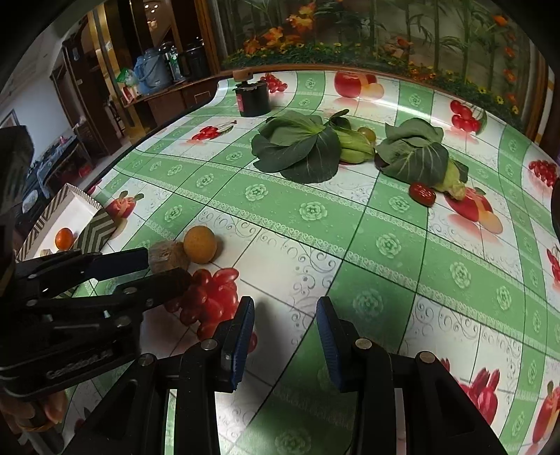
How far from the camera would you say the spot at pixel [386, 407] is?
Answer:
46 millimeters
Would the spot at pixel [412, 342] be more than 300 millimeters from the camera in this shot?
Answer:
no
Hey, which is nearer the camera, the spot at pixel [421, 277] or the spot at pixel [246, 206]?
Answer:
the spot at pixel [421, 277]
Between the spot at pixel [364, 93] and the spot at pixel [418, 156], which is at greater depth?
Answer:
the spot at pixel [364, 93]
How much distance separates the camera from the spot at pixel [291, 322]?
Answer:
127 millimeters
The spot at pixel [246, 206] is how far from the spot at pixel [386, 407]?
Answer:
176 millimeters
